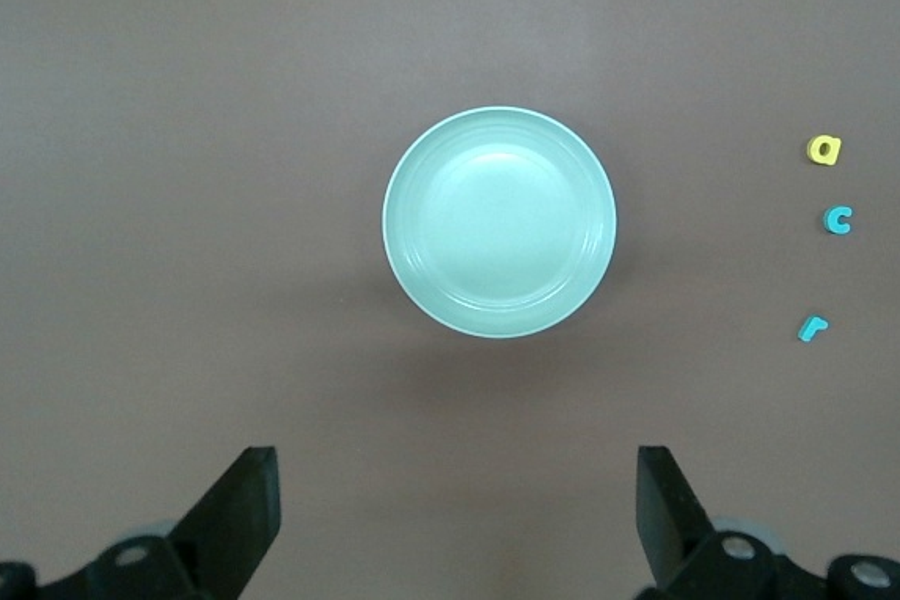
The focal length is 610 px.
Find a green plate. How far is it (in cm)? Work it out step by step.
Pixel: (498, 214)
Endpoints: (384, 222), (614, 222)
Size in the image = 614 - 384 = 230 px
Real size ≈ 19.5 cm
Distance from the camera = focal length * real size / size in the image = 610 * 19.5 / 230 = 51.7 cm
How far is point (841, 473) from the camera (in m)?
0.58
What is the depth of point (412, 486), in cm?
57.2
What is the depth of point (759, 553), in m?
0.10
